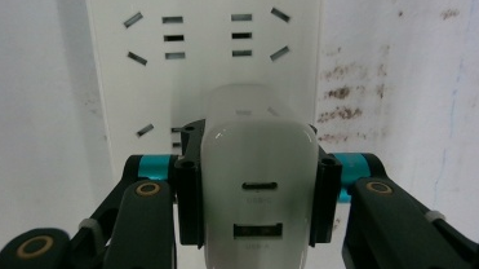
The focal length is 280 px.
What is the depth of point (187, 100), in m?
0.110
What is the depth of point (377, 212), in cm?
6.2
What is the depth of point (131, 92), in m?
0.109
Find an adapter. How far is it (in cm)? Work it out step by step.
Pixel: (260, 144)
Edges: (202, 181), (315, 184)
Apparent span = sqrt((315 - 202)**2 + (184 - 181)**2) = 113 px
Actual span ~ 3.0 cm
Depth = focal length * actual span / apparent span = 280 * 3.0 / 113 = 7.4 cm
